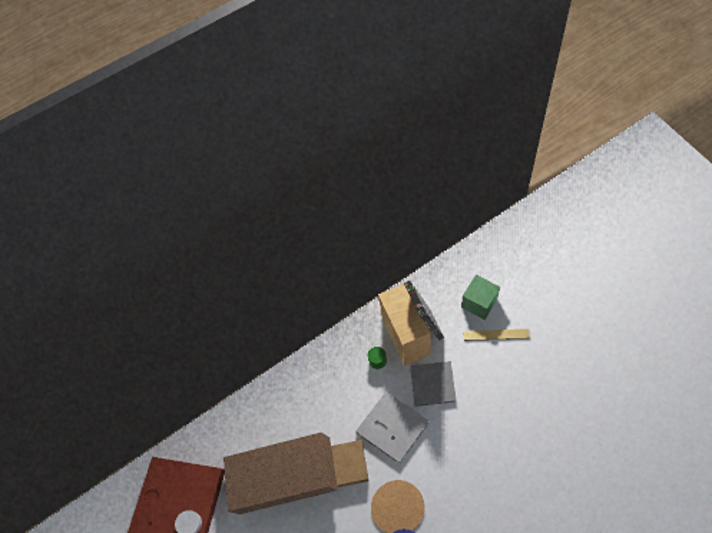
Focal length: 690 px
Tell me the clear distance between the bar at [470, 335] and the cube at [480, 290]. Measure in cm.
2.2 centimeters
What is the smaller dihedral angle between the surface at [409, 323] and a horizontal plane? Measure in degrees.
0 deg
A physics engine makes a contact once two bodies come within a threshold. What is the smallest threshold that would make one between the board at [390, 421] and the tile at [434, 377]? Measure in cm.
0.9 centimeters
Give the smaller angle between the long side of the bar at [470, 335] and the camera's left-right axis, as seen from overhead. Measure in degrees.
1 deg
